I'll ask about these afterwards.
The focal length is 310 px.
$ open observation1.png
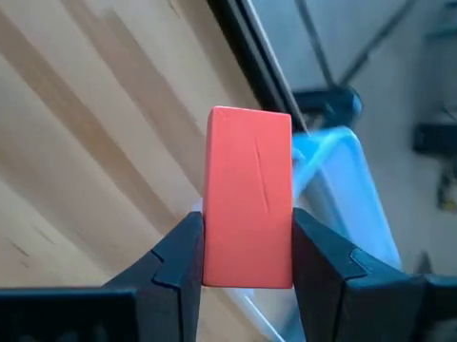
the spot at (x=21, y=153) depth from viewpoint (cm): 16.6
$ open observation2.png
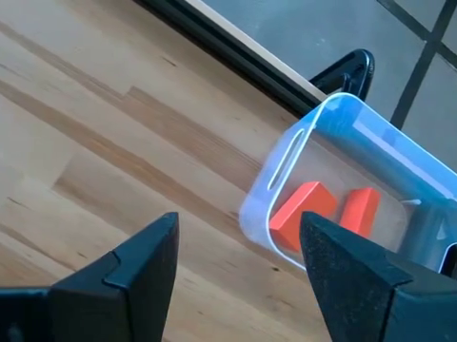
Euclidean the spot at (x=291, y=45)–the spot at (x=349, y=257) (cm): 142.8
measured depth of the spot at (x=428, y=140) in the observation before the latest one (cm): 274.7
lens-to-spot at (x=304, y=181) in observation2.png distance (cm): 32.3
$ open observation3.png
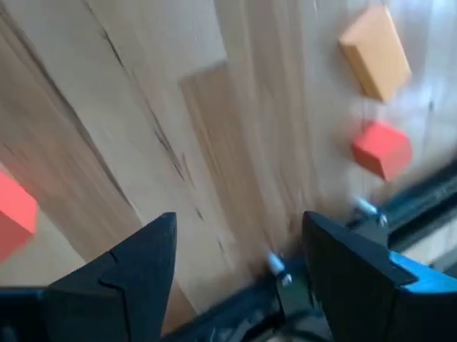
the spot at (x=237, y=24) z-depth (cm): 17.3
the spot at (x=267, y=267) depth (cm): 29.2
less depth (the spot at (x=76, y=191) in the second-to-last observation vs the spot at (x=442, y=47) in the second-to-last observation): spot at (x=76, y=191) in the second-to-last observation
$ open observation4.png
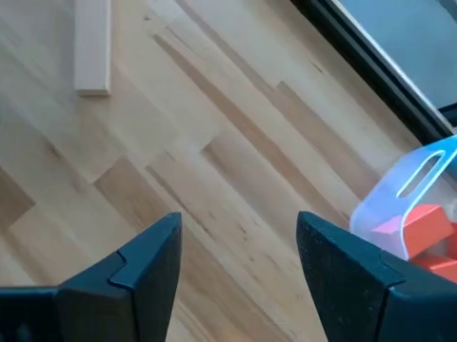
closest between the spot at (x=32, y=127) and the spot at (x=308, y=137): spot at (x=32, y=127)
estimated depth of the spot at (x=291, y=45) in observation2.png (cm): 136.2
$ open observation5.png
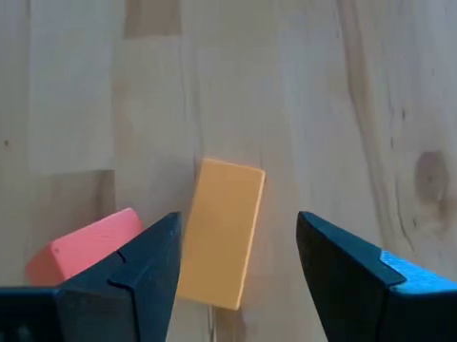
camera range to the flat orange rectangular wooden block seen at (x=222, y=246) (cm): 13.0
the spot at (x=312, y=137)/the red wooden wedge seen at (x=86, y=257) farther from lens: spot at (x=312, y=137)
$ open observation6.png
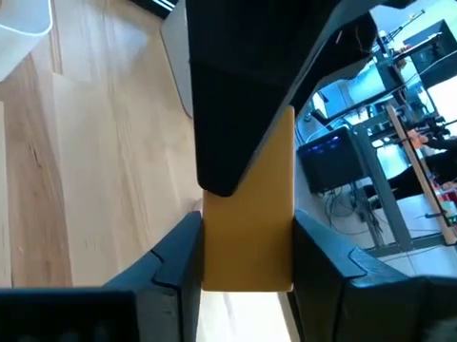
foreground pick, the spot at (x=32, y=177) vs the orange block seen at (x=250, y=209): orange block seen at (x=250, y=209)
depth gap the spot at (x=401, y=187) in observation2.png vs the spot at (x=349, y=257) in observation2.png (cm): 26.8
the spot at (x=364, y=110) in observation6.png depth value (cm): 334.9
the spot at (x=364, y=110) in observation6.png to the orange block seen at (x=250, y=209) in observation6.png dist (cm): 361.7
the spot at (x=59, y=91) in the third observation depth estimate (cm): 14.7
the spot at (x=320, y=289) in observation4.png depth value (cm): 8.9
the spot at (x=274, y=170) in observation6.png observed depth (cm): 9.7
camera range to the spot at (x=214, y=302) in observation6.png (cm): 36.1
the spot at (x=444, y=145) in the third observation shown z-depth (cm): 33.0
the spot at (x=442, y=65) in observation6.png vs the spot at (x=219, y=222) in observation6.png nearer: spot at (x=219, y=222) in observation6.png
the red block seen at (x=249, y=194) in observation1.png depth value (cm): 9.9
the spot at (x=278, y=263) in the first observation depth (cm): 9.4
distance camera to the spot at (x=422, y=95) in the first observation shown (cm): 281.8
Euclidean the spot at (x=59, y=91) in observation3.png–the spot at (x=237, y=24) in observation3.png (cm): 10.1
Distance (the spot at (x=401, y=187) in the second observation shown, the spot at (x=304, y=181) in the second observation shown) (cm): 11.3
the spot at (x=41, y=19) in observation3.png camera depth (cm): 13.1
